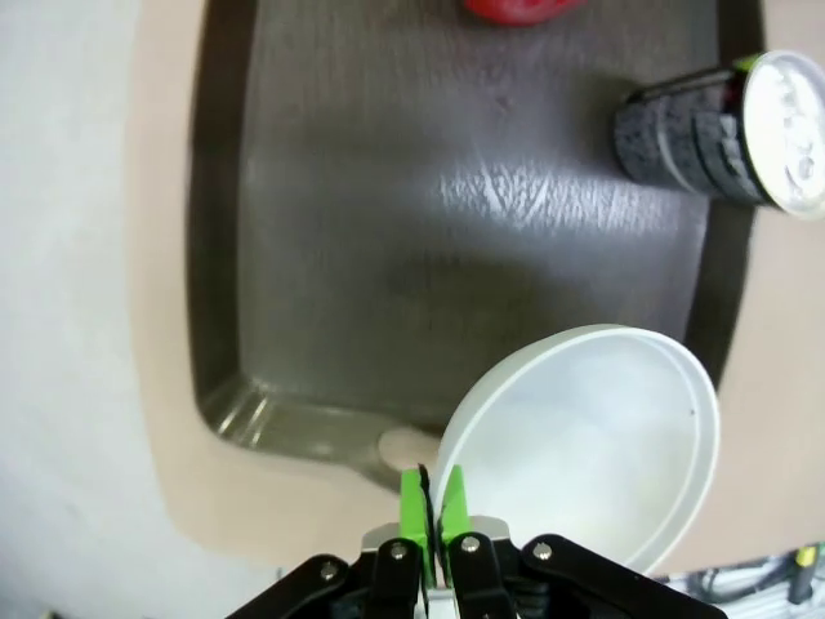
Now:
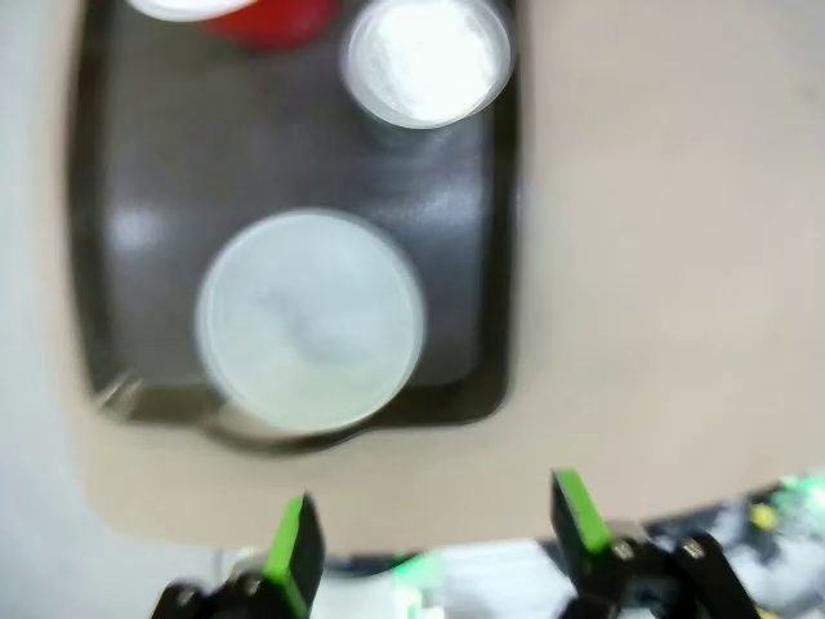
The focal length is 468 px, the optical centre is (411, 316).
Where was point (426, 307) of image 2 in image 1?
hidden
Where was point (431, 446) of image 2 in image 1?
hidden
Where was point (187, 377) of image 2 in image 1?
[333, 399]
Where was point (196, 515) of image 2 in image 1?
[306, 543]
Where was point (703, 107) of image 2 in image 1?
out of view
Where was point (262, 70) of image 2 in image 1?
[491, 43]
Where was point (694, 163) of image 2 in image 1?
out of view
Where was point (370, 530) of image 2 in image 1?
hidden
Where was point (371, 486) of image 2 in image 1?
hidden
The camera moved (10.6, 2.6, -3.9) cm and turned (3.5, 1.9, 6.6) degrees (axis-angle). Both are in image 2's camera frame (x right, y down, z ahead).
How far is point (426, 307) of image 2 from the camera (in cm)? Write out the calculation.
Same point in image 1: hidden, so can't triangulate
Estimated depth ≈ 28.2 cm
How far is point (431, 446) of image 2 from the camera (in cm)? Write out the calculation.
Same point in image 1: hidden, so can't triangulate
Estimated depth ≈ 30.6 cm
